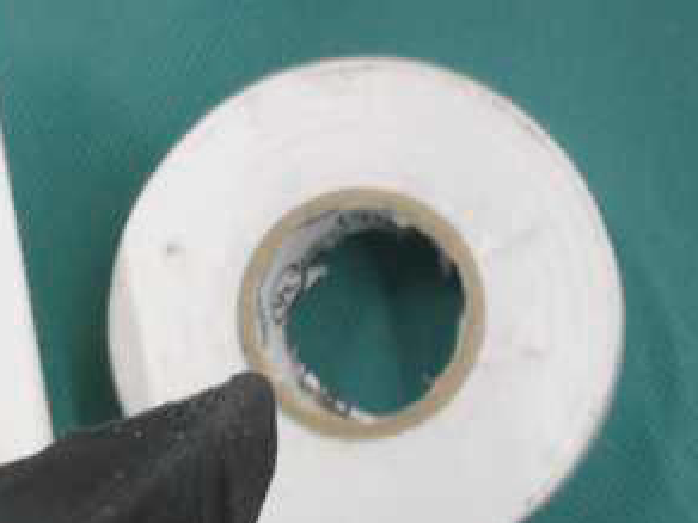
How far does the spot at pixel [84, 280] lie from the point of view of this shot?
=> I'd say 257mm.
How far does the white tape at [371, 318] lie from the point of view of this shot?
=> I'd say 246mm.
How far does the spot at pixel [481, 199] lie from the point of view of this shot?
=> I'd say 226mm.
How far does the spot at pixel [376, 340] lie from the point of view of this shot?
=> I'd say 245mm.
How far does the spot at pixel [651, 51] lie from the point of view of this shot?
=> I'd say 243mm.
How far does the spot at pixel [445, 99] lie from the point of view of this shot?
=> I'd say 229mm.
